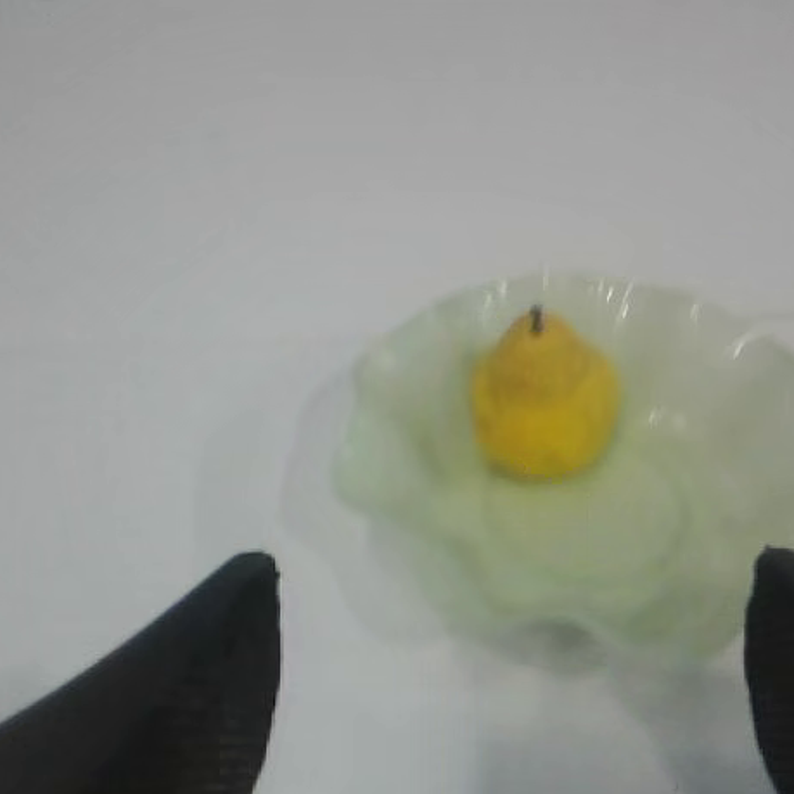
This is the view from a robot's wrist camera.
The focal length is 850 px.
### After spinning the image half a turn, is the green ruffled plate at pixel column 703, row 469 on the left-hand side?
Yes

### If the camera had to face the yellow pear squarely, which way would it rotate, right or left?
Right

